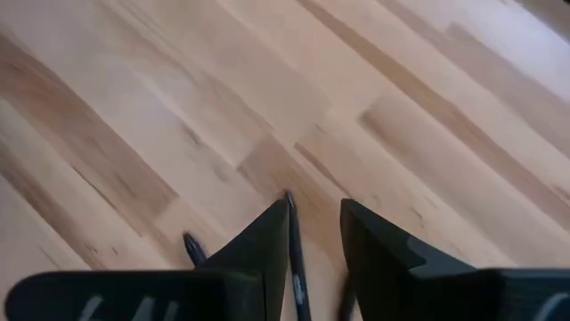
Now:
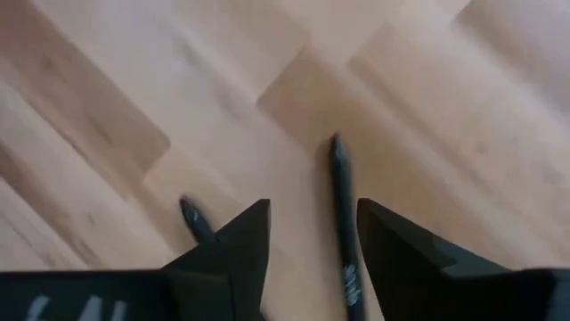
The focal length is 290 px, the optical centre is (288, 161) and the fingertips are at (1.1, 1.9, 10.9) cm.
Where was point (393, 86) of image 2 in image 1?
[323, 161]
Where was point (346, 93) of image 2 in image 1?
[294, 163]
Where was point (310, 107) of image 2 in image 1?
[271, 173]
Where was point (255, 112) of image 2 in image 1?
[236, 175]
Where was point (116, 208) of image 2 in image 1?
[133, 243]
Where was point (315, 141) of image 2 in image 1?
[273, 195]
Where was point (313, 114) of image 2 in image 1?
[273, 178]
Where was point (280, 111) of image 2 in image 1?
[252, 174]
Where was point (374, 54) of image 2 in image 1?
[311, 141]
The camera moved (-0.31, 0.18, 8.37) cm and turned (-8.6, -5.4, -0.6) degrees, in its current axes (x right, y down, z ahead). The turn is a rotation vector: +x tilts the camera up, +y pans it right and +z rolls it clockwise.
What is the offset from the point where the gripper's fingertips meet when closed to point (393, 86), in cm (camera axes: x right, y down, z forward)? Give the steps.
In image 1: (323, 161)
Lens distortion: small
Corrected for the turn = (323, 161) rotated by (8.6, 5.4, 0.6) degrees = (352, 117)
Disparity in x = 352 - 393 = -41 px
Pixels from centre = 352 - 288 = 64 px
Depth = (focal length × move right - pixels from centre × move ahead) / disparity = (290 × (-0.31) - 64 × 8.37) / (-41) = (-89.9 - 535.68) / (-41) = -625.58 / (-41) = 15.3 cm
Right of the camera = (x - centre x) × depth / focal length = (393 - 288) × 15.3 / 290 = 5.5 cm
Down from the camera = (y - centre y) × depth / focal length = (86 - 161) × 15.3 / 290 = -4.0 cm
From the fingertips = (right, down, depth) - fingertips = (5.5, -4.0, 15.3) - (1.1, 1.9, 10.9) = (4.4, -5.9, 4.4) cm
Would closing now pinch that exact spot? no
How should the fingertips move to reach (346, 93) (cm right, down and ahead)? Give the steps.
In image 1: (294, 163)
Lens distortion: small
Corrected for the turn = (294, 163) rotated by (8.6, 5.4, 0.6) degrees = (322, 119)
Disparity in y = 119 - 93 = 26 px
Pixels from centre = 119 - 161 = -42 px
Depth = (focal length × move down - pixels from centre × move ahead) / disparity = (290 × 0.18 - (-42) × 8.37) / 26 = (52.2 - (-351.54)) / 26 = 403.74 / 26 = 15.5 cm
Right of the camera = (x - centre x) × depth / focal length = (346 - 288) × 15.5 / 290 = 3.1 cm
Down from the camera = (y - centre y) × depth / focal length = (93 - 161) × 15.5 / 290 = -3.6 cm
From the fingertips = (right, down, depth) - fingertips = (3.1, -3.6, 15.5) - (1.1, 1.9, 10.9) = (2.0, -5.5, 4.6) cm
Would closing now pinch that exact spot? no
